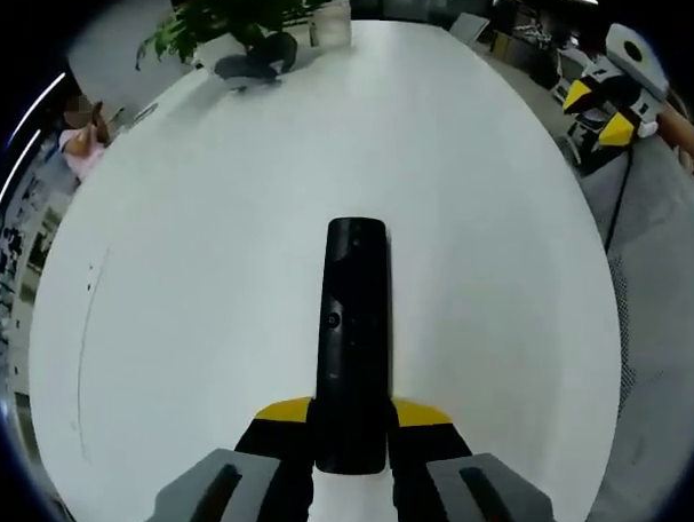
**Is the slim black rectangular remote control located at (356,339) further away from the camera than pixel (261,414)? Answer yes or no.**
yes

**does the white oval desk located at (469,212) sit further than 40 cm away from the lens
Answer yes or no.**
no

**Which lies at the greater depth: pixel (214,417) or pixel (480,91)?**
pixel (480,91)

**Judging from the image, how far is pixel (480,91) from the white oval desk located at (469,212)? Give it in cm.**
29.6

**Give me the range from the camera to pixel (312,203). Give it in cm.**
18.9

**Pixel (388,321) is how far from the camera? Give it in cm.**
14.5

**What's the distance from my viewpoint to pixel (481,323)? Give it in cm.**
13.8

